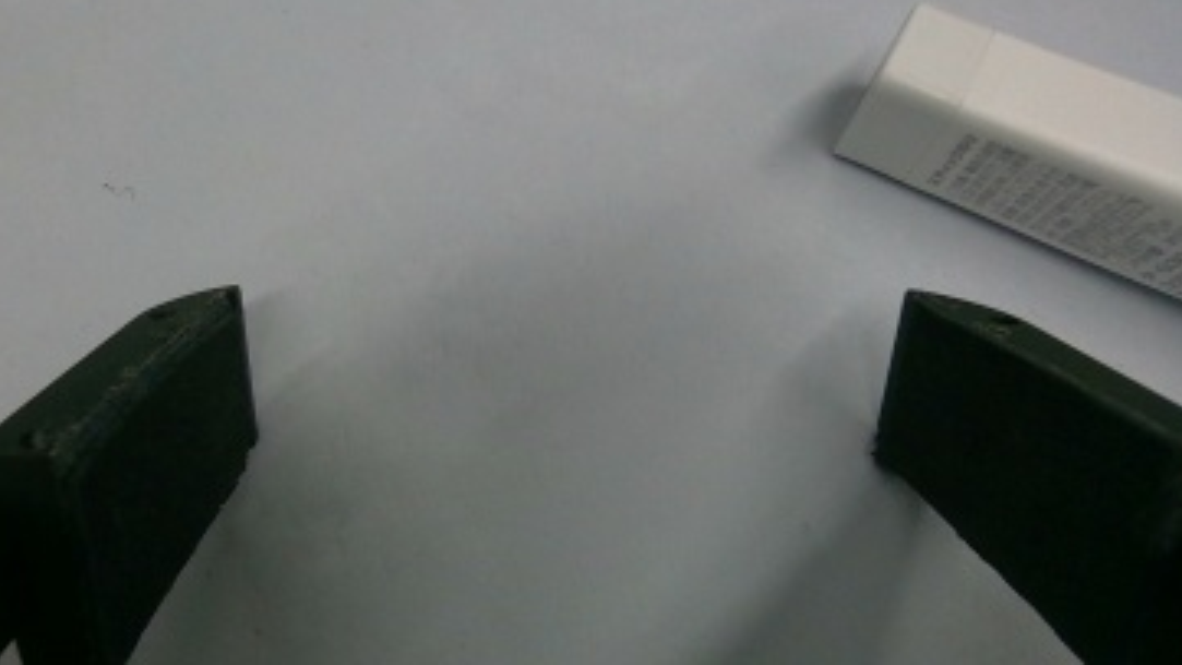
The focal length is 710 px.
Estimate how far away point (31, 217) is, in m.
0.118
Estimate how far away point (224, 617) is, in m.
0.091
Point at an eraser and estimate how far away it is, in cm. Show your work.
Pixel: (1033, 149)
Edges: (1015, 229), (1084, 63)
Size in the image = sqrt((1084 - 1015)**2 + (229 - 63)**2) = 180 px
Actual size ~ 2.5 cm
Distance from the camera = focal length * actual size / size in the image = 710 * 2.5 / 180 = 9.9 cm
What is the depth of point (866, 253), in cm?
11.3
